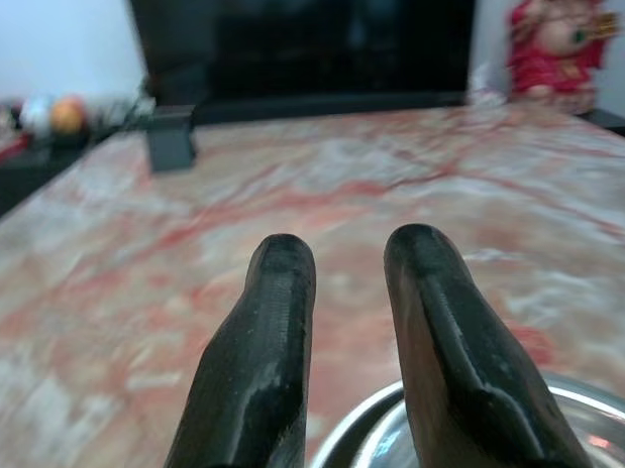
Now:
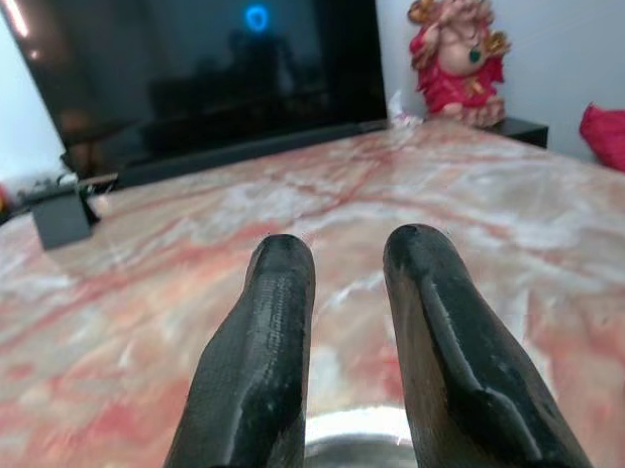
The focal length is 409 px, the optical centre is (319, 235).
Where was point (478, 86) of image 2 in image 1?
[573, 70]
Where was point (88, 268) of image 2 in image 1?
[198, 198]
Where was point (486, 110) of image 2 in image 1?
[576, 97]
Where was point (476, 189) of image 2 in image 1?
[584, 182]
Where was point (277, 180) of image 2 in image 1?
[370, 140]
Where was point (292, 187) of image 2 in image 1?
[387, 150]
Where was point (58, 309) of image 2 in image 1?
[178, 231]
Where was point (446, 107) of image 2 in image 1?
[534, 88]
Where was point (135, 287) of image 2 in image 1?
[249, 224]
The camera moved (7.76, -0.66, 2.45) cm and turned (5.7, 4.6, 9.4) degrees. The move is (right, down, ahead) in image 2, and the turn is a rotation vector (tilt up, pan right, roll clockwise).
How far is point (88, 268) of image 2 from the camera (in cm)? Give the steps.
In image 1: (198, 198)
Lens distortion: small
With the camera's turn undone = (198, 198) rotated by (-5.7, -4.6, -9.4) degrees = (160, 262)
Shift in x = 160 - 88 = 72 px
Pixels from centre = 160 - 319 = -159 px
Depth = (focal length * move right - pixels from centre * move ahead) / shift = (409 * 7.76 - (-159) * 2.45) / 72 = (3173.84 - (-389.55)) / 72 = 3563.39 / 72 = 49.5 cm
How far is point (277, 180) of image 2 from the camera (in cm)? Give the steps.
In image 1: (370, 140)
Lens distortion: small
With the camera's turn undone = (370, 140) rotated by (-5.7, -4.6, -9.4) degrees = (324, 178)
Shift in x = 324 - 277 = 47 px
Pixels from centre = 324 - 319 = 5 px
Depth = (focal length * move right - pixels from centre * move ahead) / shift = (409 * 7.76 - 5 * 2.45) / 47 = (3173.84 - 12.25) / 47 = 3161.59 / 47 = 67.3 cm
